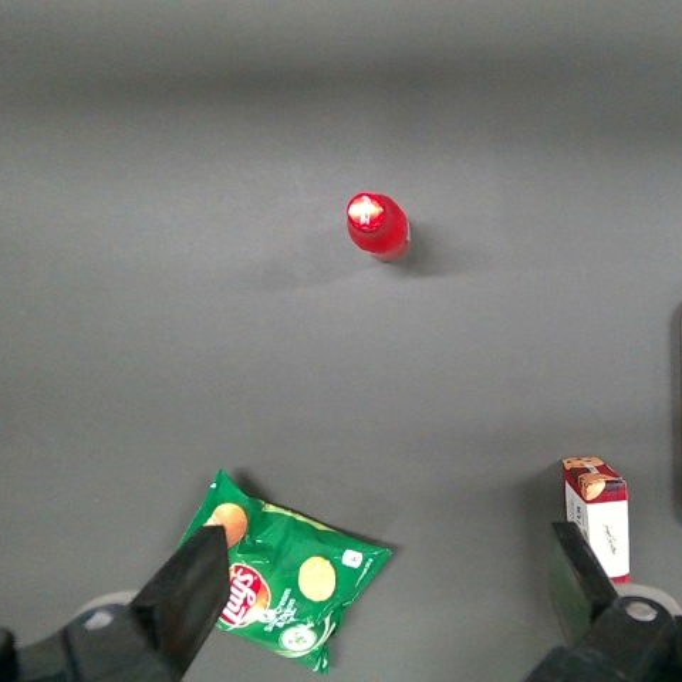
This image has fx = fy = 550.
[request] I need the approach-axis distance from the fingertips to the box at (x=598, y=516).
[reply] Around 33.5 centimetres
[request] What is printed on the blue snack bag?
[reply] The bag is green, with round snacks and a red logo printed on it.
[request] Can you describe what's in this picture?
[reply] A gripper's black fingers reach over a grey surface holding a green snack bag, a small red bottle-like object and a red and white box.
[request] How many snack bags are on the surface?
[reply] Just one
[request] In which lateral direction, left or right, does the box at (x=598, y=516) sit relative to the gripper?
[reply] Right
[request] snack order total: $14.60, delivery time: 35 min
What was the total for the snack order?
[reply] The snack order total was $14.60.
